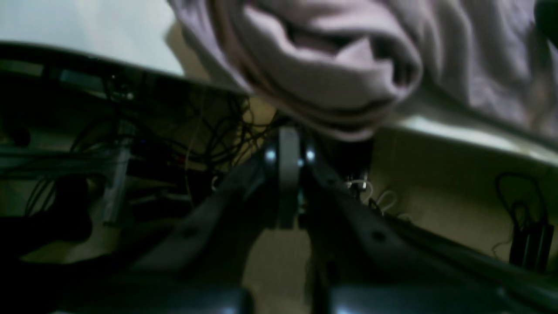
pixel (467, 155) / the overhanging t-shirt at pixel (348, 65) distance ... 1033 mm
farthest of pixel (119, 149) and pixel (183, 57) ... pixel (119, 149)
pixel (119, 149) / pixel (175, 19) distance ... 801 mm
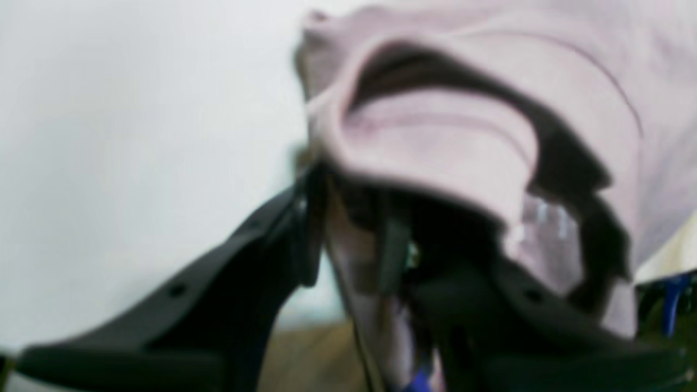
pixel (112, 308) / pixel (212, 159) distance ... 66 mm
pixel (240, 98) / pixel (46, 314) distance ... 102 mm
